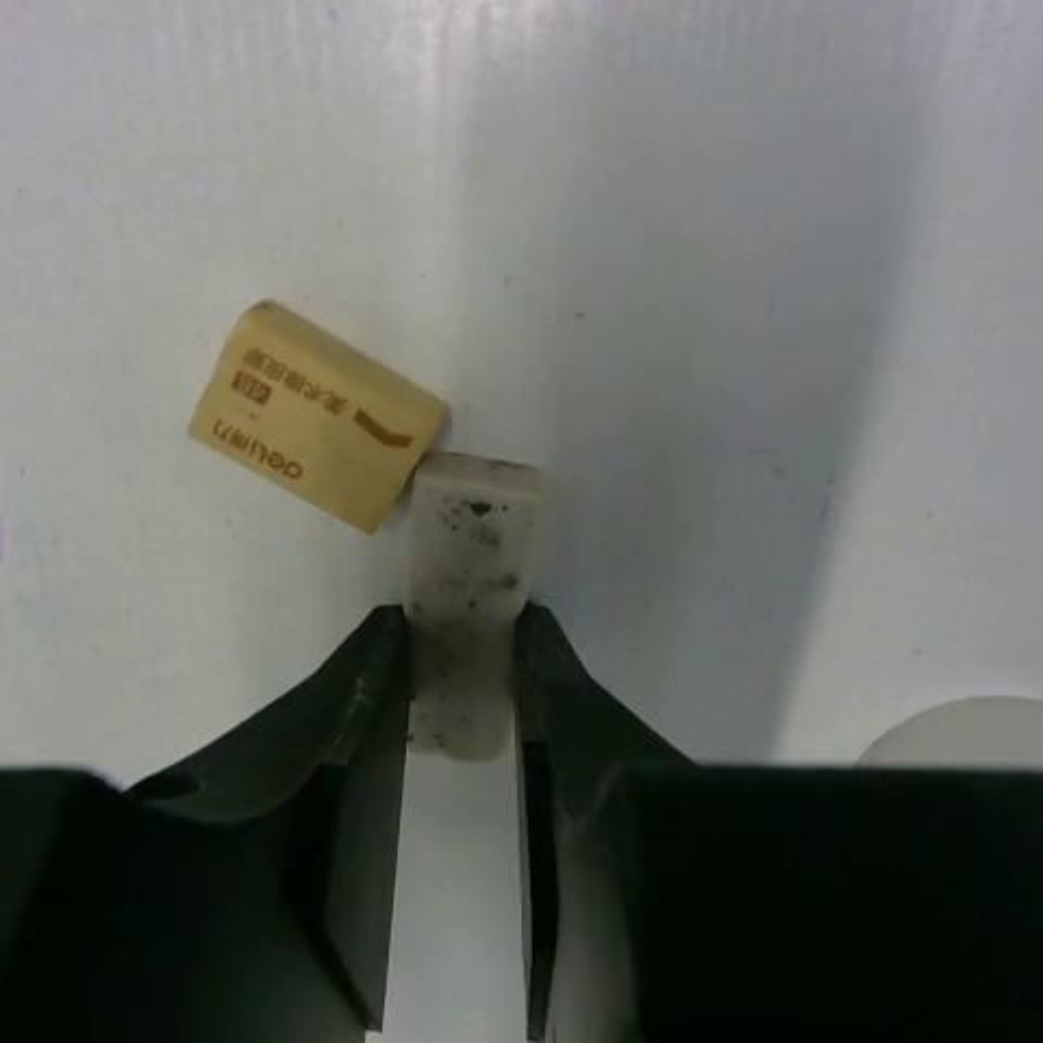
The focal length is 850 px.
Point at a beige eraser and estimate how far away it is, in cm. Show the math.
Location: (305, 411)
Opposite edges: (217, 361), (411, 468)
Span in pixels = √((411 − 217)² + (468 − 361)²) = 222 px
Real span ≈ 3.1 cm
Depth = focal length × real span ÷ span in pixels = 850 × 3.1 ÷ 222 = 11.9 cm
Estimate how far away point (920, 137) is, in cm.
10.9
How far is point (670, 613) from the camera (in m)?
0.143
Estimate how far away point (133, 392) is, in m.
0.134
